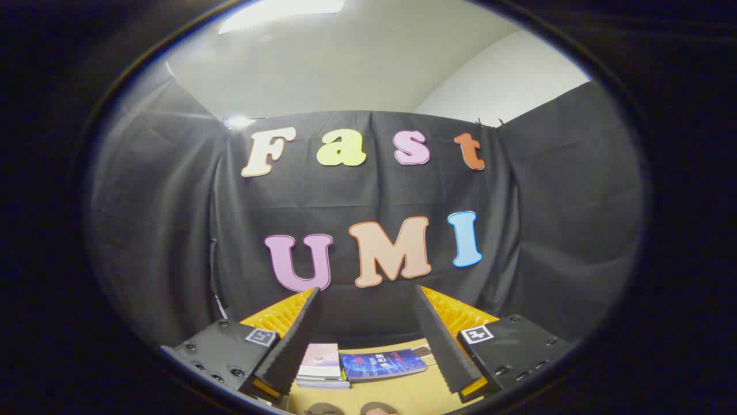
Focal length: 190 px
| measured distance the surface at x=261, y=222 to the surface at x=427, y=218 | 80.8 centimetres |
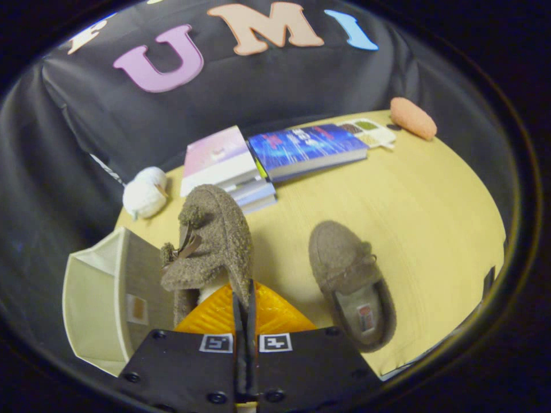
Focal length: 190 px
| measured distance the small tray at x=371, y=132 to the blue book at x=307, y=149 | 27.8 centimetres |
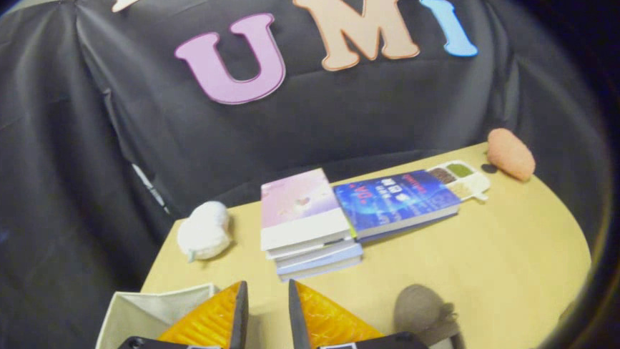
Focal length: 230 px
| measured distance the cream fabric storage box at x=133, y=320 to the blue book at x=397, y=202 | 58.1 centimetres |
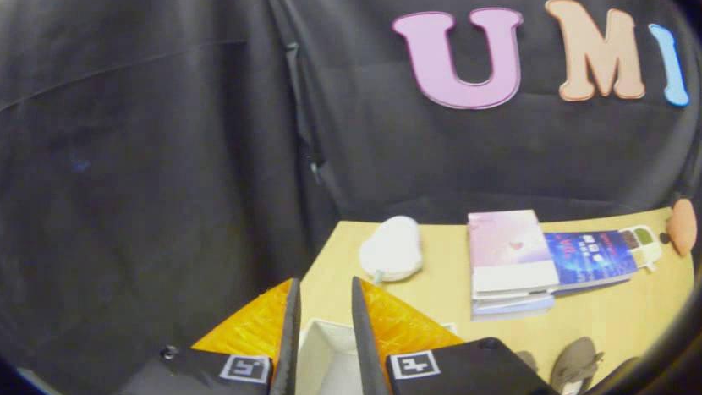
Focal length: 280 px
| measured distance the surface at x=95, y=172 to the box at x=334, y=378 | 56.0 centimetres |
